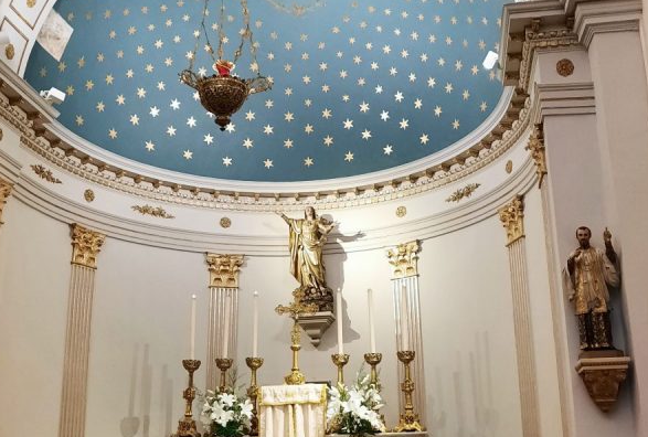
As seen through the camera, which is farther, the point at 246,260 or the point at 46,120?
the point at 246,260

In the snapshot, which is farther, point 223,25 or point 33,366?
point 223,25

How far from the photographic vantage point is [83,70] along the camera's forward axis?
10.4m

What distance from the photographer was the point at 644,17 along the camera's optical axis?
6.70m

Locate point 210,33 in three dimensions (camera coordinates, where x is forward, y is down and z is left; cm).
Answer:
(1106, -244, 150)

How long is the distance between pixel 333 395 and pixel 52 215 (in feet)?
12.8

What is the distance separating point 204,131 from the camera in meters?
11.4

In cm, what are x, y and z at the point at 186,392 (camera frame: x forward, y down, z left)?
(875, 183, 145)

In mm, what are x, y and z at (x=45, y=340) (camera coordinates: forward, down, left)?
(9255, 1351, 3080)

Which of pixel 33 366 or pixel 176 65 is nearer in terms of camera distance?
pixel 33 366

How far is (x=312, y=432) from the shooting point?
27.4 ft

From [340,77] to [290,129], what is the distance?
1.00 meters

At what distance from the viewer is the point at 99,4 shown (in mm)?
10332

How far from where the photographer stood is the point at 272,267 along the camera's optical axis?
11.4 m

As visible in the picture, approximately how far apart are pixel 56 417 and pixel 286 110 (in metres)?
4.97

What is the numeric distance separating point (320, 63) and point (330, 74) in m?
0.20

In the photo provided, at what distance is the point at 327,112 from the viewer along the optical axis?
1143 cm

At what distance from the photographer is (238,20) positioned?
436 inches

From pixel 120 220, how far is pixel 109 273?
708 mm

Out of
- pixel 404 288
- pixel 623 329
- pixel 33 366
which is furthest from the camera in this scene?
pixel 404 288

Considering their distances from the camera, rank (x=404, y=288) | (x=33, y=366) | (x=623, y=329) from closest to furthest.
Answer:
1. (x=623, y=329)
2. (x=33, y=366)
3. (x=404, y=288)

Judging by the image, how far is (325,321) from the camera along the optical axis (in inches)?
420

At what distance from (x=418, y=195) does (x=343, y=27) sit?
2426 millimetres
